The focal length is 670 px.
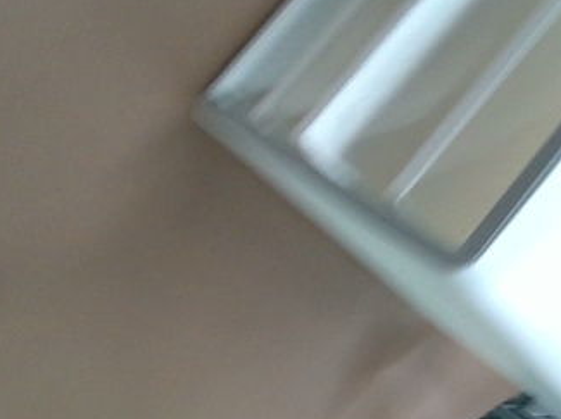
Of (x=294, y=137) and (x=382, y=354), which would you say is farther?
(x=382, y=354)

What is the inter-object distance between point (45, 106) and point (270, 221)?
194 mm

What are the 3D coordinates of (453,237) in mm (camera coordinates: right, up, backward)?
(74, -12, -280)

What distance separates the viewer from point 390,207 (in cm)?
32.0

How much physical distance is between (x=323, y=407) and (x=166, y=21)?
1.348 ft

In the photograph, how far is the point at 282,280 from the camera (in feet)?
1.938

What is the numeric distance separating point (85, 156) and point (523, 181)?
30.6cm

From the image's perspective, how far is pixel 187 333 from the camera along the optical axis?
0.561m

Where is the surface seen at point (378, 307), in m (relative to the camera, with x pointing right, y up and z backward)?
(0.100, -0.100, -0.668)

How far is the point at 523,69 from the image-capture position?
0.316 meters

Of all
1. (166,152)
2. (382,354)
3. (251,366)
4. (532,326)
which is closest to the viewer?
(532,326)

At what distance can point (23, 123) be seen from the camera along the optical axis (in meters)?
0.445

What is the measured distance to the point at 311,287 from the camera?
24.08 inches

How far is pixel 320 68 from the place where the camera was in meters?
0.430

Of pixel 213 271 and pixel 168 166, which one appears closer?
pixel 168 166

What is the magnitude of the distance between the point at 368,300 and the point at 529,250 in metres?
0.392

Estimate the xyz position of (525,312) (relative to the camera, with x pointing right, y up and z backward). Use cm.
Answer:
(11.0, -4.6, -28.7)

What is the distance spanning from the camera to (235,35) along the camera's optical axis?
1.608ft

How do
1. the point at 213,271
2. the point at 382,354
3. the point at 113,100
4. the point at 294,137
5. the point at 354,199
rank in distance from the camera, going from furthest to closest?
the point at 382,354 > the point at 213,271 > the point at 113,100 > the point at 294,137 > the point at 354,199

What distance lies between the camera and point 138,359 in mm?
548

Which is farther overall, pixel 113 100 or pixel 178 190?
pixel 178 190

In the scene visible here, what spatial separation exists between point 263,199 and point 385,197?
0.232 m

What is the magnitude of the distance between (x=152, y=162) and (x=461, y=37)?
9.31 inches
